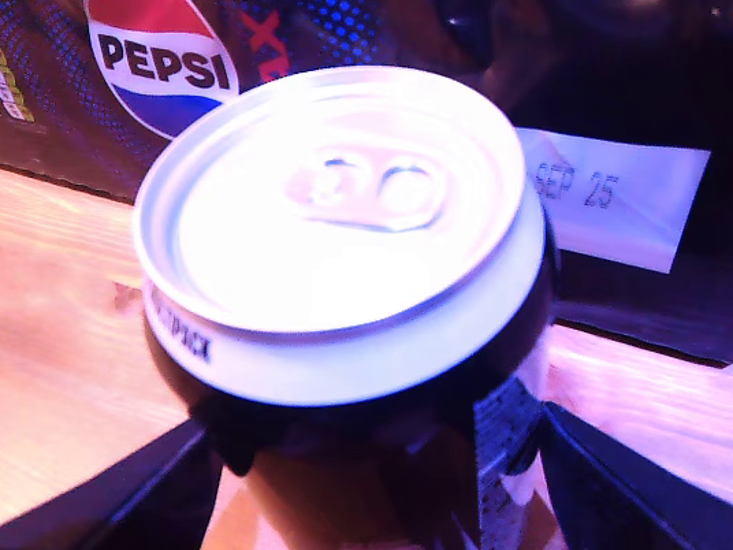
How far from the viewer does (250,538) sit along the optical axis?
17.0 cm

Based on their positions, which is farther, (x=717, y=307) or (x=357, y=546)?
(x=717, y=307)

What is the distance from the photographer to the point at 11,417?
0.211m

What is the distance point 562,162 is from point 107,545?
0.131 meters

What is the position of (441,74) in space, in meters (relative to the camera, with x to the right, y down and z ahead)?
(0.019, -0.051, 0.160)

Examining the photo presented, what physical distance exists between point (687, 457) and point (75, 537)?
0.504 feet

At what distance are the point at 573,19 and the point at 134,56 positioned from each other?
0.467ft

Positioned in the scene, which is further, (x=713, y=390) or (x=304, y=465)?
(x=713, y=390)

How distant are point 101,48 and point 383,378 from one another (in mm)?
185

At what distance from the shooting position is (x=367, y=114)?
0.108 metres

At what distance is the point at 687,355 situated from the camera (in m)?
0.188

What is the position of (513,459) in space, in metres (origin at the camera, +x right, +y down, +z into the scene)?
(0.026, 0.033, 0.109)

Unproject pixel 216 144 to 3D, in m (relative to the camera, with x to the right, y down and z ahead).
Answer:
(-0.026, -0.022, 0.108)

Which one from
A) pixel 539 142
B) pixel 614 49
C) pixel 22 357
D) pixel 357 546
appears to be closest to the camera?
pixel 357 546

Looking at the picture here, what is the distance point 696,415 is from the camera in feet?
0.574

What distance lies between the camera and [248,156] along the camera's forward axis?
0.106m

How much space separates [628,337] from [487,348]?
0.130 metres

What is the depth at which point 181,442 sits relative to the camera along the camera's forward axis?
0.109 meters

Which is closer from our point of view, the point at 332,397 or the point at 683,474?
the point at 332,397

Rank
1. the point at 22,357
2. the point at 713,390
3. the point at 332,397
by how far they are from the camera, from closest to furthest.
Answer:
the point at 332,397, the point at 713,390, the point at 22,357

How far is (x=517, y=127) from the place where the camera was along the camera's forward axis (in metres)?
0.158

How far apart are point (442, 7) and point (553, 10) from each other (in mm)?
27

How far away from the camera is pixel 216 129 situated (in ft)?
0.361
